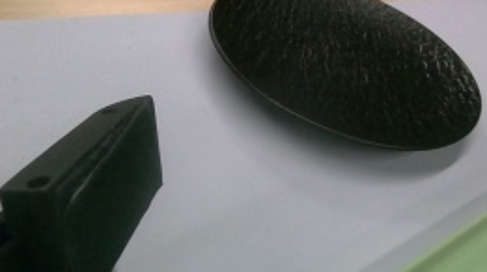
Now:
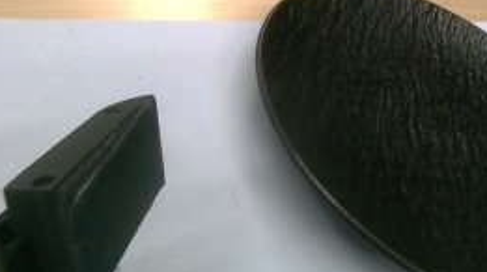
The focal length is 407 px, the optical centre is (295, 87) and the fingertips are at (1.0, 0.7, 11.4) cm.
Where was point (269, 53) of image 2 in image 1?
[217, 22]
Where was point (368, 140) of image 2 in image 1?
[293, 73]
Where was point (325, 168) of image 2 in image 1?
[264, 86]
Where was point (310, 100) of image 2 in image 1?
[250, 50]
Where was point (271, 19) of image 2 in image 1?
[217, 3]
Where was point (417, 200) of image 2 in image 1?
[328, 103]
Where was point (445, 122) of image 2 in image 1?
[351, 61]
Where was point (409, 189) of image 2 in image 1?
[323, 97]
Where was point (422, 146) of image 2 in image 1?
[334, 75]
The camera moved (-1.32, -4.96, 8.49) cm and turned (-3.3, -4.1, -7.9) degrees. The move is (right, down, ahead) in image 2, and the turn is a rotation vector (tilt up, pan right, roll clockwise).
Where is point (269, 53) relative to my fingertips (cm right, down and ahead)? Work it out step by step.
Same point in image 1: (217, 22)
Lens distortion: small
Corrected for the turn = (217, 22) rotated by (3.3, 4.1, 7.9) degrees = (257, -10)
Disparity in y = -10 − 53 = -63 px
Pixels from centre = -10 − 87 = -97 px
Depth = (focal length × move down − pixels from centre × move ahead) ÷ disparity = (407 × (-4.96) − (-97) × 8.49) ÷ (-63) = (-2018.72 − (-823.53)) ÷ (-63) = -1195.19 ÷ (-63) = 19.0 cm
Right of the camera = (x − centre x) × depth ÷ focal length = (269 − 295) × 19.0 ÷ 407 = -1.2 cm
Down from the camera = (y − centre y) × depth ÷ focal length = (53 − 87) × 19.0 ÷ 407 = -1.6 cm
From the fingertips = (right, down, depth) − fingertips = (-1.2, -1.6, 19.0) − (1.0, 0.7, 11.4) = (-2.2, -2.3, 7.6) cm
Between the fingers? no
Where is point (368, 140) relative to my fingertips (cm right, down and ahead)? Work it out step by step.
Same point in image 1: (293, 73)
Lens distortion: small
Corrected for the turn = (293, 73) rotated by (3.3, 4.1, 7.9) degrees = (326, 51)
Disparity in y = 51 − 140 = -89 px
Pixels from centre = 51 − 87 = -36 px
Depth = (focal length × move down − pixels from centre × move ahead) ÷ disparity = (407 × (-4.96) − (-36) × 8.49) ÷ (-89) = (-2018.72 − (-305.64)) ÷ (-89) = -1713.08 ÷ (-89) = 19.2 cm
Right of the camera = (x − centre x) × depth ÷ focal length = (368 − 295) × 19.2 ÷ 407 = 3.4 cm
Down from the camera = (y − centre y) × depth ÷ focal length = (140 − 87) × 19.2 ÷ 407 = 2.5 cm
From the fingertips = (right, down, depth) − fingertips = (3.4, 2.5, 19.2) − (1.0, 0.7, 11.4) = (2.4, 1.8, 7.8) cm
Between the fingers? no
